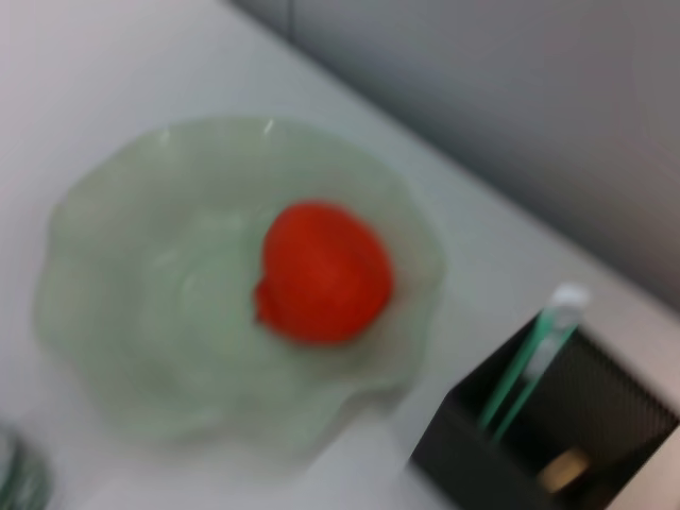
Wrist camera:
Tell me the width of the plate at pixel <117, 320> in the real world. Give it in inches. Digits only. 8.2
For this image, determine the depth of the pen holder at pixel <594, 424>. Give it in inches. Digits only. 12.5
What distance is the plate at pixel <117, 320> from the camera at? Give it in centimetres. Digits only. 36.6
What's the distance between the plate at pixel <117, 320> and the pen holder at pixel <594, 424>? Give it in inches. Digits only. 10.2
